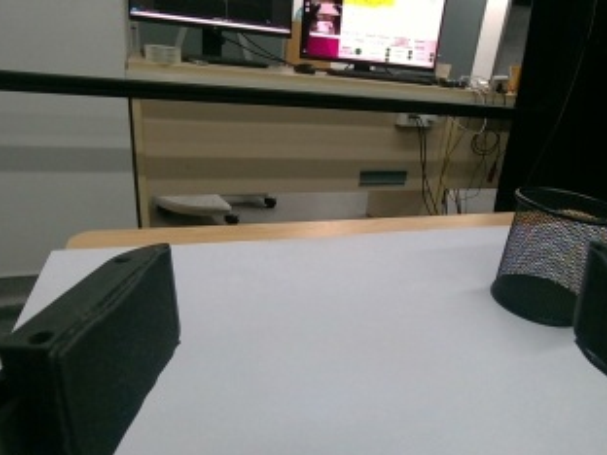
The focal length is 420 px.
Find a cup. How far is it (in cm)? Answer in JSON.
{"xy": [555, 253], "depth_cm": 33.5}
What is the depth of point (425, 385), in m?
0.27
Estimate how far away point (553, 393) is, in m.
0.28
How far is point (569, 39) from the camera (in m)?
1.34
